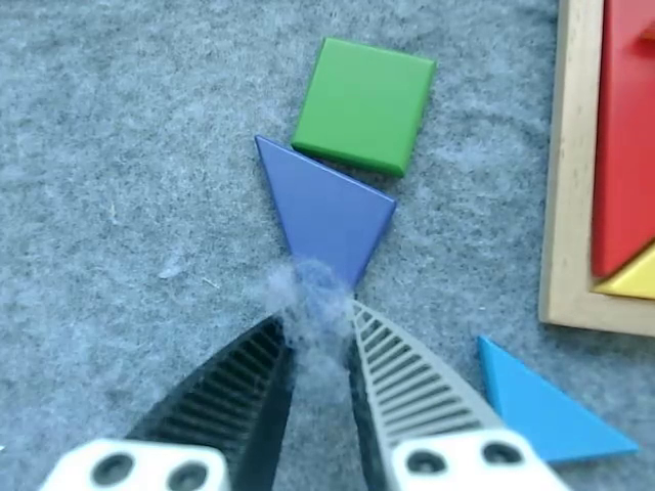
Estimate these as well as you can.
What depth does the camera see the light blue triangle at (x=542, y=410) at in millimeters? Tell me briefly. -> 117 millimetres, roughly.
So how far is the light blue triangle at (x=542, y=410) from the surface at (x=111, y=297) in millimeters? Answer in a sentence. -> The distance is about 126 millimetres.
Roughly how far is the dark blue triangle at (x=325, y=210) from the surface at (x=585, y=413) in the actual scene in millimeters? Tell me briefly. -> 85 millimetres
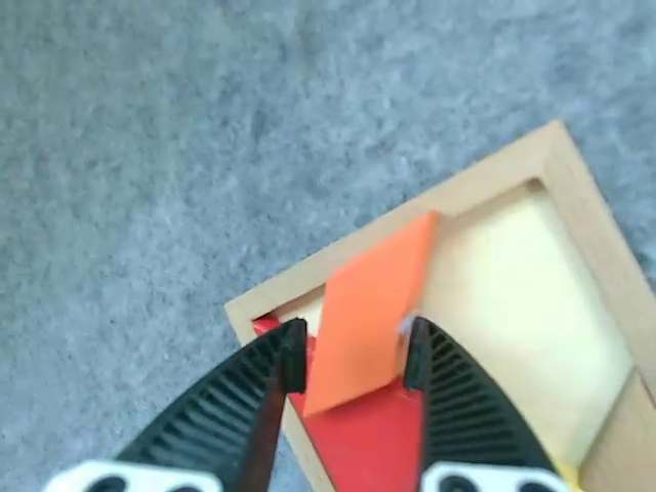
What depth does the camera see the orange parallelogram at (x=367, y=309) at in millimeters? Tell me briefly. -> 133 millimetres, roughly.
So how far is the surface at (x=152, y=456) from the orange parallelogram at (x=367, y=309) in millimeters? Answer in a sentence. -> The distance is about 70 millimetres.
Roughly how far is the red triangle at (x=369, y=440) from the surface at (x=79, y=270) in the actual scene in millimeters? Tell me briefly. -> 155 millimetres
